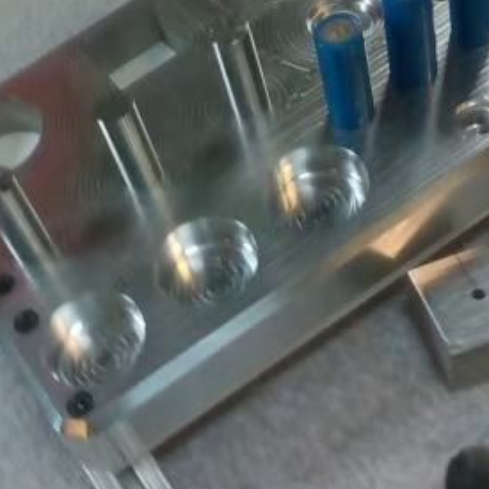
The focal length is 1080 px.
the blue cylinder near column 338, row 36 width - 1.8 cm
depth at the small metal block near column 488, row 324 - 39.4 cm
the blue cylinder near column 338, row 36 length - 4.8 cm
